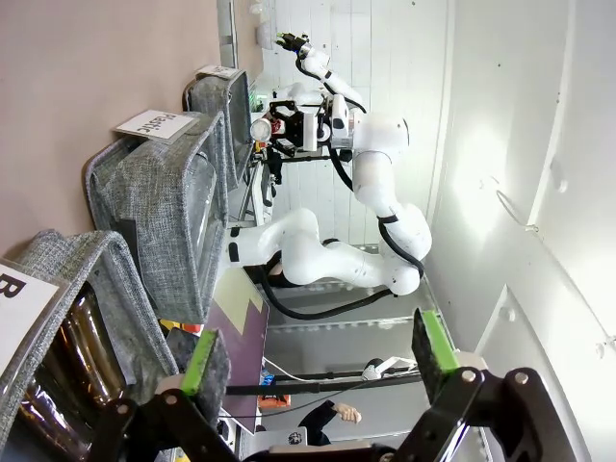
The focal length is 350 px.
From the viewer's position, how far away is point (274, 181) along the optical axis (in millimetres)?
2621

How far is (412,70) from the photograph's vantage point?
286.8cm

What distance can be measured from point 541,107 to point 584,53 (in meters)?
0.51

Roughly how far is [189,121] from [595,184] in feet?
6.16

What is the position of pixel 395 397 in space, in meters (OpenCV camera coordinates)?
(0.774, 1.428, 2.818)

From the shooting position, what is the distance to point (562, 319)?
1.63m

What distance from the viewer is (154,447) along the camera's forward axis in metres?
0.09

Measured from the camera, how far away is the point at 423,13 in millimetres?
2566

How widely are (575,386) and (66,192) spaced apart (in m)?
2.29

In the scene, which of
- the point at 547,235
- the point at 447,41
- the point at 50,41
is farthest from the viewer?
the point at 447,41

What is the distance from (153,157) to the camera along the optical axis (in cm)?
32.9

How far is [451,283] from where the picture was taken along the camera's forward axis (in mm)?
3235

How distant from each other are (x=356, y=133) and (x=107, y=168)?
54.5cm

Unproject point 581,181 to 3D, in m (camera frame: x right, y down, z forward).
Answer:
(1.469, -0.294, 1.449)

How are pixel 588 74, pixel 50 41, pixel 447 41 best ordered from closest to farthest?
pixel 50 41, pixel 588 74, pixel 447 41

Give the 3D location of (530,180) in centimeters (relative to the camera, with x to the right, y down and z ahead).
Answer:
(143.7, -36.0, 191.8)

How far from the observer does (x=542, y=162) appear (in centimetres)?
177.6

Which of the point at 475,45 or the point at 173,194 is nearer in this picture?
the point at 173,194

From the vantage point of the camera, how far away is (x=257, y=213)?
84.17 inches

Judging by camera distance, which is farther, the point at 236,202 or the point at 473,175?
the point at 473,175

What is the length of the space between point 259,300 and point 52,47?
1.24 meters

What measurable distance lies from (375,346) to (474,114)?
2362 millimetres

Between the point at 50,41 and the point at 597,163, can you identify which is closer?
the point at 50,41
